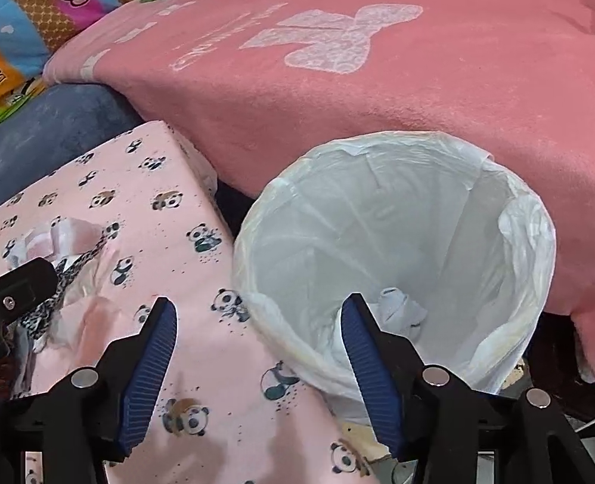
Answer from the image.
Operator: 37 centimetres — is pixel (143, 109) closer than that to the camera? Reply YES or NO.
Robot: NO
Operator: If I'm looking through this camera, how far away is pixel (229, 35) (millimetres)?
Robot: Roughly 546 millimetres.
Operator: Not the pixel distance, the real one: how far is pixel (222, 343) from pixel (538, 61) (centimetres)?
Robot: I'd say 45.9 centimetres.
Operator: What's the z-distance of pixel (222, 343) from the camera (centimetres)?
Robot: 25.0 centimetres, roughly.
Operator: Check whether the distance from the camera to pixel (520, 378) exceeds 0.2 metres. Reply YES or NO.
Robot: YES
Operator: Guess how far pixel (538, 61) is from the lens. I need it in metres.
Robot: Looks like 0.339 metres.
